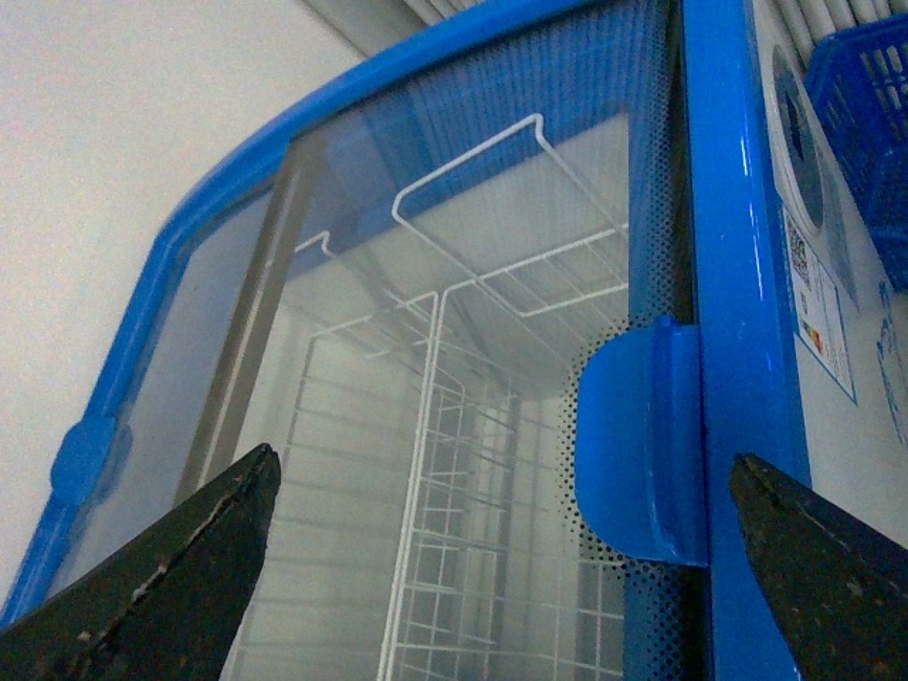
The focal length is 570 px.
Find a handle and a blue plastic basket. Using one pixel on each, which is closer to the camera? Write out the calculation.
Handle: at (639, 441), depth: about 17.6 cm
Blue plastic basket: at (866, 85), depth: about 80.4 cm
Compare the depths: 17.6 < 80.4
Closer: handle
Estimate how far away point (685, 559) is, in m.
0.160
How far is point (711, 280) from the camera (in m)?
0.195
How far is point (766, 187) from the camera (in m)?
0.207
